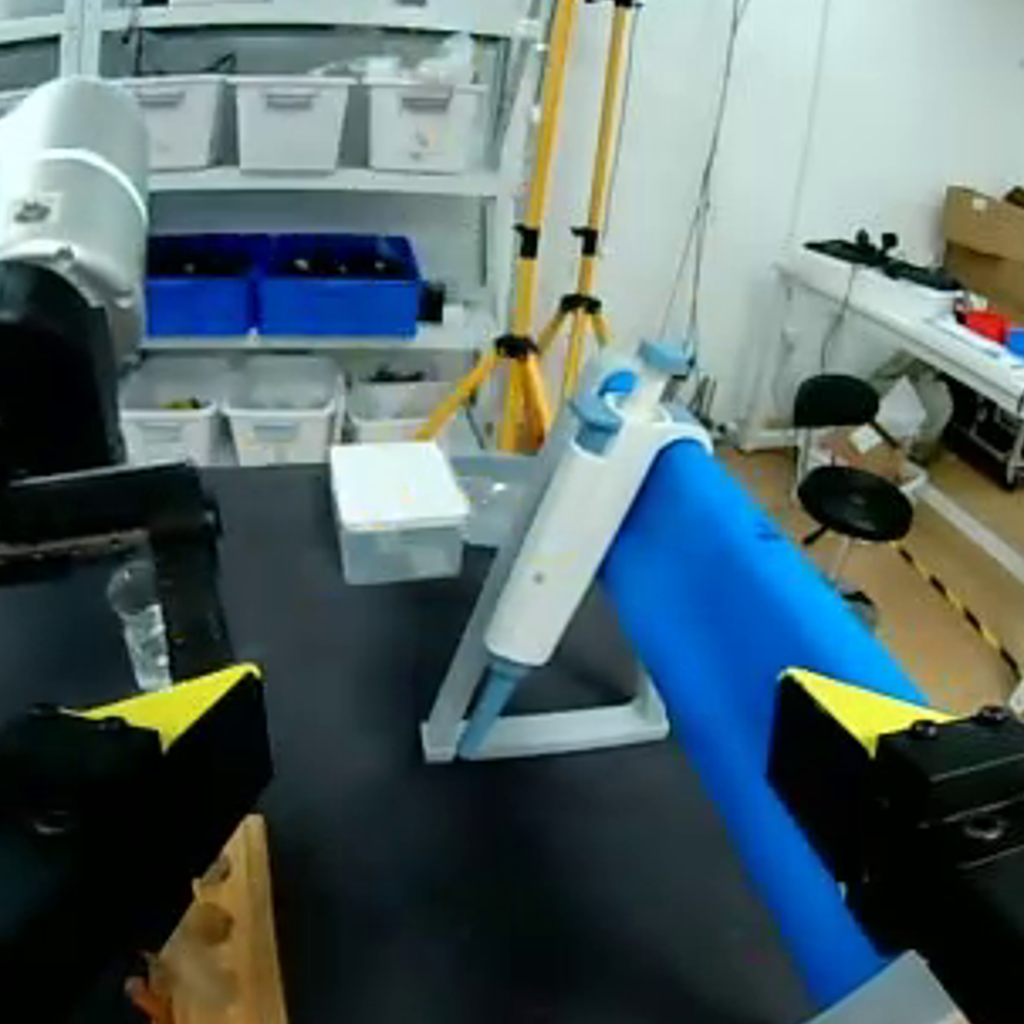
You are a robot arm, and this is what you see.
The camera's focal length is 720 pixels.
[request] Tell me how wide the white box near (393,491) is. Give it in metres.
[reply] 0.108 metres
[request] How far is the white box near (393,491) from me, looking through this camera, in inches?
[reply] 23.2 inches
